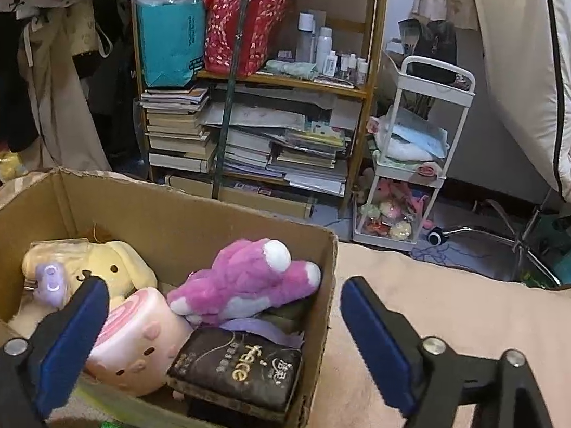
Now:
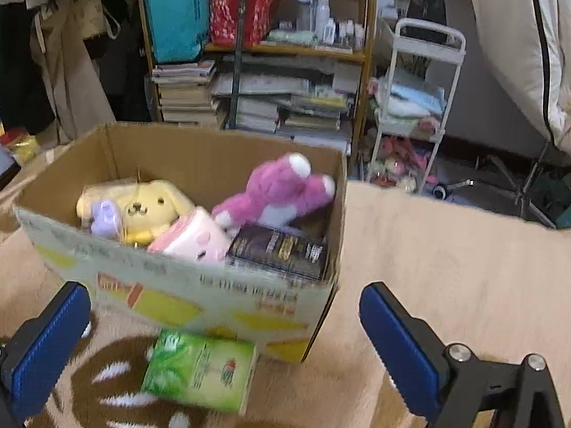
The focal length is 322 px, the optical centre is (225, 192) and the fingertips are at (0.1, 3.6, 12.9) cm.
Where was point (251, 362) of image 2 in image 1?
out of view
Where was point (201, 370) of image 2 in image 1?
out of view
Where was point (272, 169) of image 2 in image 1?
[242, 256]
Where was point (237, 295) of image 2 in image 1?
[178, 427]
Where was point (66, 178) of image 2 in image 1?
[9, 233]
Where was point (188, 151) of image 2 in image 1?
[152, 211]
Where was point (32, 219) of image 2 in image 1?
out of view
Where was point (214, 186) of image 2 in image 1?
[178, 255]
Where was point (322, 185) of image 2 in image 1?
[305, 275]
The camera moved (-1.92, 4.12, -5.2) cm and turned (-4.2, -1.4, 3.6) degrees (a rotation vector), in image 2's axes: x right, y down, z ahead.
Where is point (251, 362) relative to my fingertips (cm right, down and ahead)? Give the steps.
In image 1: out of view, so can't triangulate
Depth by eye ≈ 20.0 cm
Right of the camera ≈ 1.8 cm
Down from the camera ≈ 11.8 cm
From the fingertips = (right, down, depth) - fingertips = (1.8, 11.8, 20.0) - (0.1, 3.6, 12.9) = (1.7, 8.2, 7.1) cm
If I closed now, would that point be between the fingertips? no
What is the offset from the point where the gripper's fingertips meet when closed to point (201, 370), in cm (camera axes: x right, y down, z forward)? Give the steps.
In image 1: out of view, so can't triangulate
Depth by eye ≈ 19.6 cm
Right of the camera ≈ -1.6 cm
Down from the camera ≈ 12.3 cm
From the fingertips = (right, down, depth) - fingertips = (-1.6, 12.3, 19.6) - (0.1, 3.6, 12.9) = (-1.7, 8.7, 6.7) cm
If I closed now, would that point be between the fingertips? no
